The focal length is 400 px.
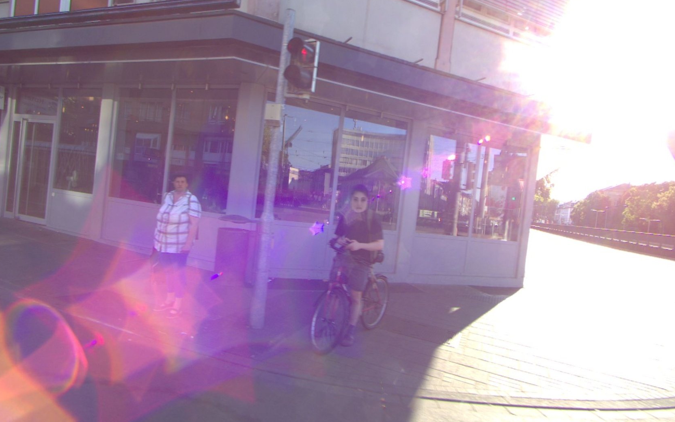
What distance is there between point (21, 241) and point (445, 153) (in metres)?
11.1

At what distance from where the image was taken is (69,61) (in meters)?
6.98

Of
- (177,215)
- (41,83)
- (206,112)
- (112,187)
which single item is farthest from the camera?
(206,112)

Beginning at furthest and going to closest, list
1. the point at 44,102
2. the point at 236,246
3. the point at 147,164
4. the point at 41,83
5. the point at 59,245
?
1. the point at 147,164
2. the point at 44,102
3. the point at 41,83
4. the point at 59,245
5. the point at 236,246

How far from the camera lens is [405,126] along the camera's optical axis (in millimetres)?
7982

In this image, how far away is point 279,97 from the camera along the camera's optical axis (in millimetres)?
4501

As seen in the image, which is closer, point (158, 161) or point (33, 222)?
point (33, 222)

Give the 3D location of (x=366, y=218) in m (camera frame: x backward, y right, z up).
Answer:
(-4.35, 0.32, -0.08)

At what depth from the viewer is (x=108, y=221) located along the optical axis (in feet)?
26.2

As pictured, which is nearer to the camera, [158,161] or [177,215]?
[177,215]

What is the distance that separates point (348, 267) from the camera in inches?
169

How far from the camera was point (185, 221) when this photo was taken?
15.2 feet

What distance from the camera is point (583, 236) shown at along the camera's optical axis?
53931mm

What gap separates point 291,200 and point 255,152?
6016mm

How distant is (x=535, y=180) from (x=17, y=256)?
9.95m

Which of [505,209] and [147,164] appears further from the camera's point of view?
[147,164]

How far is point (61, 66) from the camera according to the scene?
23.4 feet

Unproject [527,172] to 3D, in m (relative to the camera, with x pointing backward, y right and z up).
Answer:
(-9.06, 4.35, 0.85)

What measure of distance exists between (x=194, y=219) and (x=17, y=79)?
718 centimetres

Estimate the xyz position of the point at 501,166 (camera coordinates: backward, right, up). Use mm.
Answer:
(-14173, 5866, 1536)

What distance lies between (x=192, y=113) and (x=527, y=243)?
1016 centimetres

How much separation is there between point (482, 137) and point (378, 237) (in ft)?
16.9

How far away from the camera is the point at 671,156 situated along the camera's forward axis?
265 inches
